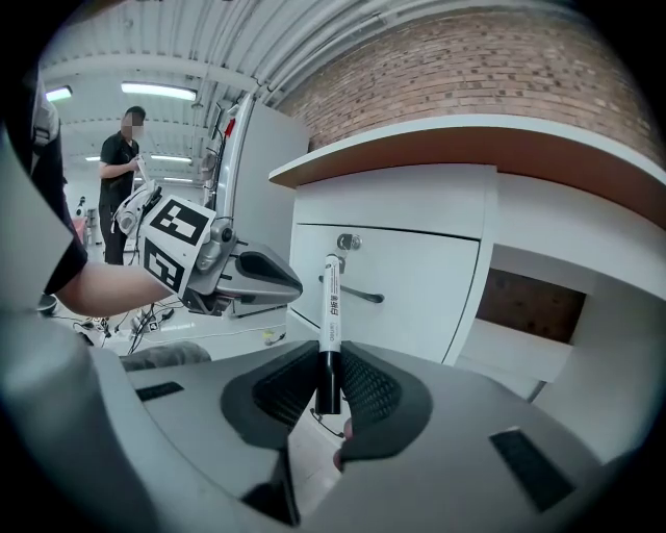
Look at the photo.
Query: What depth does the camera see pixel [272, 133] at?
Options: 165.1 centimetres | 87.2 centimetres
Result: 87.2 centimetres
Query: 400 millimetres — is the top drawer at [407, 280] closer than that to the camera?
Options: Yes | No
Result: Yes
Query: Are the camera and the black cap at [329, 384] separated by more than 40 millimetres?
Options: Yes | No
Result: Yes
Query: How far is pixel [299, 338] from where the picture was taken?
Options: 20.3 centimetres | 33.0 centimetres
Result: 33.0 centimetres
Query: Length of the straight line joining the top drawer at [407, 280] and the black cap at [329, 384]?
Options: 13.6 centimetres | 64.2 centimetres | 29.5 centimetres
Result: 13.6 centimetres
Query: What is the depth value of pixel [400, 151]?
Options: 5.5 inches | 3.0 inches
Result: 5.5 inches
